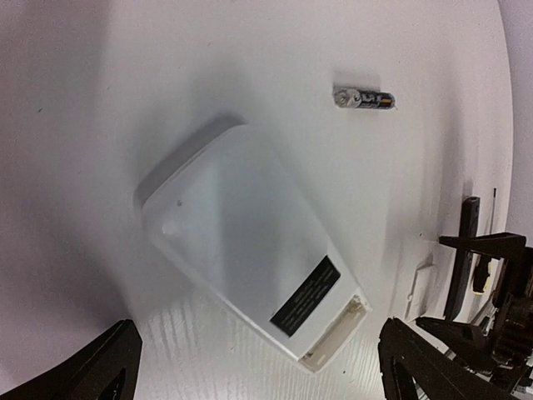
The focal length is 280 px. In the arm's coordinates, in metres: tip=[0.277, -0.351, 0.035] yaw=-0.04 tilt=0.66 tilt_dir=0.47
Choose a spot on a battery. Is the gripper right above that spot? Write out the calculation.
Battery: at (348, 97)
Spot straight below the gripper: (243, 328)
Gap right in the picture ≈ 0.062 m
Gap up in the picture ≈ 0.094 m
Picture right, in the arm's axes = (cos(yaw), sin(yaw)) = (cos(-0.04), sin(-0.04)) = (0.999, -0.040)
Picture up, in the arm's axes = (-sin(yaw), cos(yaw)) = (0.040, 0.999)
Move = gap right × picture right + gap up × picture up = 0.062 × (0.999, -0.040) + 0.094 × (0.040, 0.999) = (0.066, 0.091) m
Target = tip + move = (0.277, -0.351) + (0.066, 0.091) = (0.343, -0.260) m
Distance to move = √(0.066² + 0.091²) = 0.112 m
Lined up (within 0.02 m)? 0.112 ≥ 0.02, so no
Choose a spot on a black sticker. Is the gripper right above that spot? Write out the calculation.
Black sticker: at (298, 307)
Spot straight below the gripper: (243, 328)
Gap right in the picture ≈ 0.026 m
Gap up in the picture ≈ 0.002 m
Picture right, in the arm's axes = (cos(yaw), sin(yaw)) = (cos(-0.04), sin(-0.04)) = (0.999, -0.040)
Picture up, in the arm's axes = (-sin(yaw), cos(yaw)) = (0.040, 0.999)
Move = gap right × picture right + gap up × picture up = 0.026 × (0.999, -0.040) + 0.002 × (0.040, 0.999) = (0.026, 0.001) m
Target = tip + move = (0.277, -0.351) + (0.026, 0.001) = (0.303, -0.350) m
Distance to move = √(0.026² + 0.001²) = 0.026 m
Lined up (within 0.02 m)? 0.026 ≥ 0.02, so no
